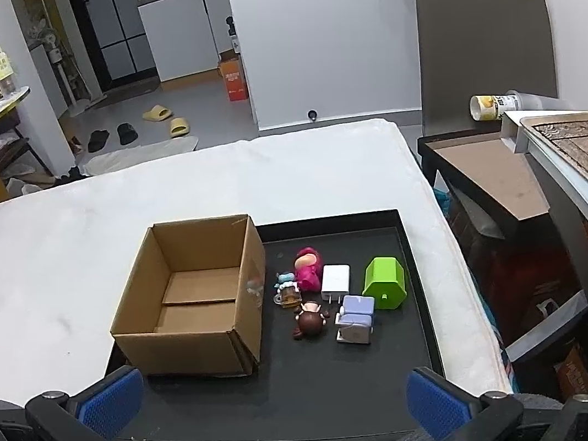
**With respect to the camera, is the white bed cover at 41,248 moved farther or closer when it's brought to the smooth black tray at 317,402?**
closer

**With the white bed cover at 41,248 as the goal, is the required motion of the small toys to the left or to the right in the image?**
left

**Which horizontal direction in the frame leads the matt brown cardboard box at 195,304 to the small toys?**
right

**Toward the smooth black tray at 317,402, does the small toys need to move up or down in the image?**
down

